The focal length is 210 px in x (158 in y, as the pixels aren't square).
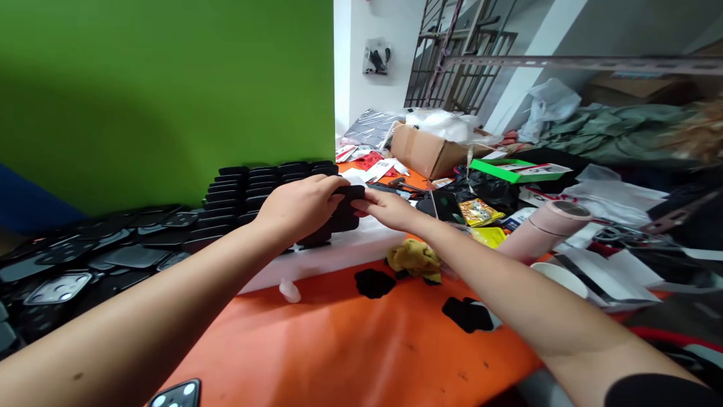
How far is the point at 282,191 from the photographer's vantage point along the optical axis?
239mm

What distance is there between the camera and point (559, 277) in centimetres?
40.7

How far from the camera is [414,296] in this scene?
42.8 centimetres

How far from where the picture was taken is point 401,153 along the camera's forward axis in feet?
2.934

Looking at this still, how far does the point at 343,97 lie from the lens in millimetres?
1021

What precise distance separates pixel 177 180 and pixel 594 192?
1.356 meters

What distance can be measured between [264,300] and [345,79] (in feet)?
3.884

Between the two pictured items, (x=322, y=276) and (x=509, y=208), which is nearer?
(x=322, y=276)

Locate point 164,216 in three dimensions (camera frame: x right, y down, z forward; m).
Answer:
(-0.448, 0.037, 0.464)

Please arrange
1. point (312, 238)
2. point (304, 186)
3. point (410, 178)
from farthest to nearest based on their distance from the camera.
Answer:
point (410, 178) → point (312, 238) → point (304, 186)

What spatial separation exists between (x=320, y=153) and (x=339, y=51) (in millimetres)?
829

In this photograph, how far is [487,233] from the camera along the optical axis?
0.552 metres

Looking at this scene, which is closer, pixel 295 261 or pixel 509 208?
pixel 295 261

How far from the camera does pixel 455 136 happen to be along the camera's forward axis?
0.718 meters

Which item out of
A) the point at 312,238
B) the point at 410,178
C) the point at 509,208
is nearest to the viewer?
the point at 312,238

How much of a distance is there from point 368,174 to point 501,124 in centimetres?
178.2

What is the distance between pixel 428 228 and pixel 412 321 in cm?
25.2

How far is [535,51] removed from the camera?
137.2 centimetres

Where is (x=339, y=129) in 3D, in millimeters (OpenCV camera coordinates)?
(-127, -580, 1181)

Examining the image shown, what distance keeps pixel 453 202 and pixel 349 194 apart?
22.16 inches

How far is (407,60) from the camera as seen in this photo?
934 millimetres

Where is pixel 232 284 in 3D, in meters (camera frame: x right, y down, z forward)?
(-0.105, 0.087, 0.172)
